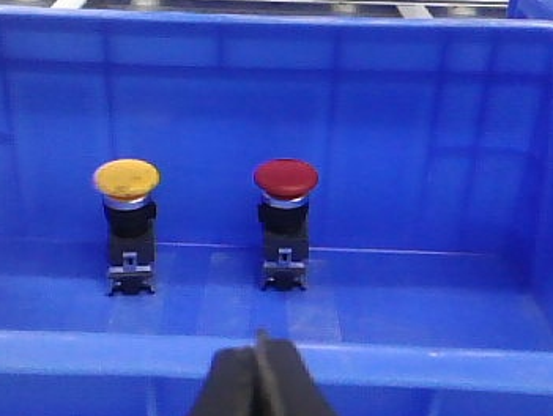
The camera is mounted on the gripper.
A straight line from the red button at pixel column 285, row 180 to the yellow button at pixel column 128, row 177 would be 0.088 m long.
A straight line from the point at column 443, row 375 to the point at column 319, row 52 would be 0.287 m long.
A straight line from the point at column 145, row 312 to the point at column 391, row 213 would be 0.163 m long.
A straight line from the point at column 60, row 274 to the point at column 120, row 148 would be 0.085 m long.
Measured from the camera, the yellow button at pixel column 128, row 177 is 0.426 m away.
In camera coordinates, the red button at pixel column 285, row 180 has a depth of 0.432 m.
